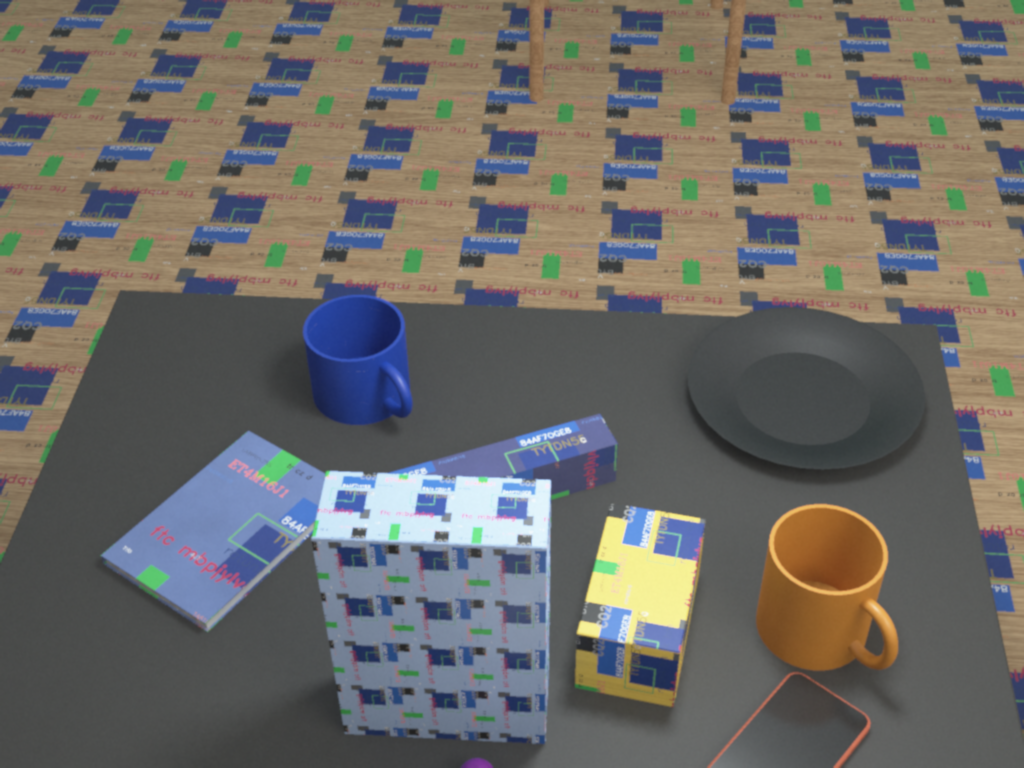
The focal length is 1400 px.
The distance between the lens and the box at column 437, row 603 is 0.903m.
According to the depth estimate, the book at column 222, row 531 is 1.145m from the camera.
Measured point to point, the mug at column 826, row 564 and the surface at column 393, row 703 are 0.356m apart.
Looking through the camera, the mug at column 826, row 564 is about 1.092m away.
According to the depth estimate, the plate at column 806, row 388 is 1.269m from the camera.
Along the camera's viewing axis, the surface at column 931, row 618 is 1.087m out.
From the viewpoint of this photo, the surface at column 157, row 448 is 1.230m away.
